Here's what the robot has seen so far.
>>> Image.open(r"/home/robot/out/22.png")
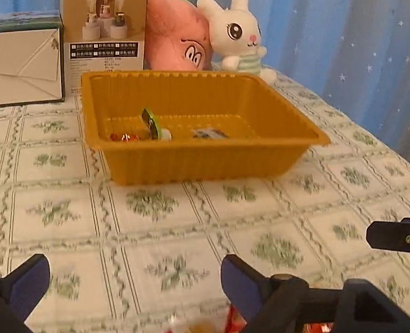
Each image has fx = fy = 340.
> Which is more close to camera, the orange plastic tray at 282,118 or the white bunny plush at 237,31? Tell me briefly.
The orange plastic tray, I think.
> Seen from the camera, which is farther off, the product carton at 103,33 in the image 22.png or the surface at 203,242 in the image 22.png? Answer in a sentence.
That would be the product carton at 103,33 in the image 22.png.
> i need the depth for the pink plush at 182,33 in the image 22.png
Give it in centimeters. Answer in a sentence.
It's 56.6 cm away.
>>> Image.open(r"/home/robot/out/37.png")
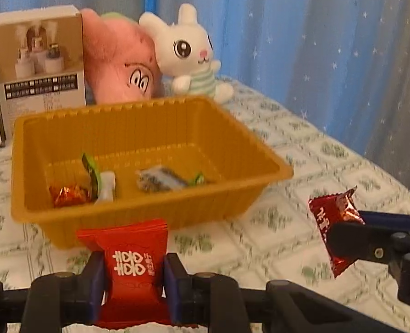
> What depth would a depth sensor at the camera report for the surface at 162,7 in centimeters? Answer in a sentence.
It's 67.8 cm away.
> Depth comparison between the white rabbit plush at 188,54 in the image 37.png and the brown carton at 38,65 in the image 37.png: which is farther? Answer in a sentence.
The farther one is the white rabbit plush.
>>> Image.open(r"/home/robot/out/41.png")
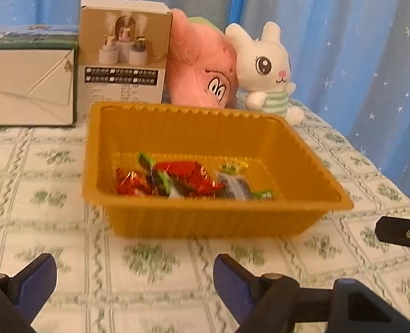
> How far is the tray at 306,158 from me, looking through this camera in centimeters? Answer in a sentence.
The camera is 42.2 cm from the tray at 306,158.
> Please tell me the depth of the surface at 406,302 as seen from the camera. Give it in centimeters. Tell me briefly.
About 32.8 cm from the camera.
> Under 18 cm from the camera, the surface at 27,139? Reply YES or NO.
NO
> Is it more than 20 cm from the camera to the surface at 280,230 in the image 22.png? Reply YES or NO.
YES
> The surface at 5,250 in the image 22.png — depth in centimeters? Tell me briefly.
Approximately 25.9 cm.
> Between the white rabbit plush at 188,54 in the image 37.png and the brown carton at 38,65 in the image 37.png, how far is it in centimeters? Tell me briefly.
Estimated: 23.0 cm.
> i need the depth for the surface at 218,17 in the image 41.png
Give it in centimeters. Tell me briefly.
68.3 cm.
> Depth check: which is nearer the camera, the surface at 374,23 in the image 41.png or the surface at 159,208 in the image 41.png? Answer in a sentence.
It's the surface at 159,208 in the image 41.png.
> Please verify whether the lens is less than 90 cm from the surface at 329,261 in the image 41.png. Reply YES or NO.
YES
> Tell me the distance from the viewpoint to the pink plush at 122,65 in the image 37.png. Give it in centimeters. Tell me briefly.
Maybe 51.4 cm.
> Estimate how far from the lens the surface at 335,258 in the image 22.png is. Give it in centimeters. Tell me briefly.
About 32.8 cm.
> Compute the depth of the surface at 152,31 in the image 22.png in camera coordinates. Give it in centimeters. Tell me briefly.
55.4 cm from the camera.
